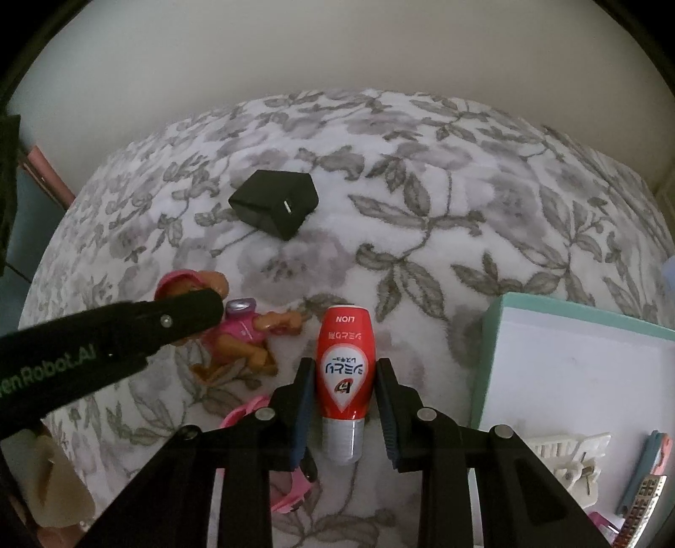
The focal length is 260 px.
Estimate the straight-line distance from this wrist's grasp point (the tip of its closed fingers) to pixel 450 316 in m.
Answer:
0.065

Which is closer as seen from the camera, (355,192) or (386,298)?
(386,298)

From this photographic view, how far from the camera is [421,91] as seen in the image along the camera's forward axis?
256mm

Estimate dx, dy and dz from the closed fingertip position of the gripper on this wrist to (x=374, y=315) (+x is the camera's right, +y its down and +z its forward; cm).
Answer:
(1.7, -2.6, 1.5)

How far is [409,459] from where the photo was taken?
0.064 m

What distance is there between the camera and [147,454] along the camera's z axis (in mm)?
122

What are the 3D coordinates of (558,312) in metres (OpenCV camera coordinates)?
(0.118, 0.008, 0.105)

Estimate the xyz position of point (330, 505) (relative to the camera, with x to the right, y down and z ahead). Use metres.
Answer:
(-0.006, 0.110, 0.104)

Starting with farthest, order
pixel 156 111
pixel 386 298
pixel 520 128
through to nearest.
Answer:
pixel 156 111
pixel 520 128
pixel 386 298

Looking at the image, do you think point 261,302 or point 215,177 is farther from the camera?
point 215,177

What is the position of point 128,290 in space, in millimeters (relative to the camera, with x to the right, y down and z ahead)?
(-203, -6, 185)

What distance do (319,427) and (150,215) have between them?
0.263 m

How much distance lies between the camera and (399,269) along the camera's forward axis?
6.00 inches

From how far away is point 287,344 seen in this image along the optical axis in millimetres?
144

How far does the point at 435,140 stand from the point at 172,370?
29.2 centimetres

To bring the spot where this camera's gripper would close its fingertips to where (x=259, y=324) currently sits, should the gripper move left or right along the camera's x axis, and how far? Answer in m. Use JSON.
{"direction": "left", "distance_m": 0.043}

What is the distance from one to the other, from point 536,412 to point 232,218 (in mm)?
252

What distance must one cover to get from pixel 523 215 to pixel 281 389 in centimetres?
19.6

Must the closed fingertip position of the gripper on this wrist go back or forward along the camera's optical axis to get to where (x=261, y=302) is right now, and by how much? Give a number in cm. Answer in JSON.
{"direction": "forward", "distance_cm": 2.9}

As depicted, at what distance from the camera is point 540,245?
0.473 ft

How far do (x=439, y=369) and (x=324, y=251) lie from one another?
10.0cm

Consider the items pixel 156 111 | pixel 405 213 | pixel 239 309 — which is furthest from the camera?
pixel 156 111

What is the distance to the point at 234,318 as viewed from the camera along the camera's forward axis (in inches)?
4.96

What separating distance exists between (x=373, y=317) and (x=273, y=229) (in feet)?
0.293

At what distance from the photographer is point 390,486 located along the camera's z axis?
0.105 metres

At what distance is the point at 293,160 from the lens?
0.697 ft

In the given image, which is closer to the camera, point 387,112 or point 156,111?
point 387,112
